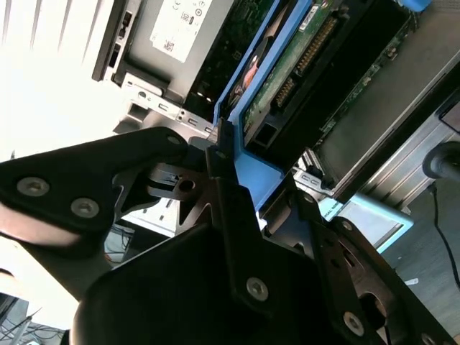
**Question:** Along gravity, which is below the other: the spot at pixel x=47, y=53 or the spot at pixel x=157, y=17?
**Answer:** The spot at pixel x=47, y=53.

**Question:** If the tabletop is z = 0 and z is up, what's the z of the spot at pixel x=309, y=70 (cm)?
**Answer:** 36.7 cm.

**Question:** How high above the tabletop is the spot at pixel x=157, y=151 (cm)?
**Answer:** 39.9 cm.

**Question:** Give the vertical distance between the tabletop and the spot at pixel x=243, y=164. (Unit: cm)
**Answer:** 37.4 cm.

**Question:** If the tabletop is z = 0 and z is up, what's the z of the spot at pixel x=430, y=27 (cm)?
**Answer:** 5.3 cm.

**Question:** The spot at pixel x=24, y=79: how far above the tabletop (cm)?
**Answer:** 0.0 cm.

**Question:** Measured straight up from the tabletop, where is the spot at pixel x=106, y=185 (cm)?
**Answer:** 42.2 cm.

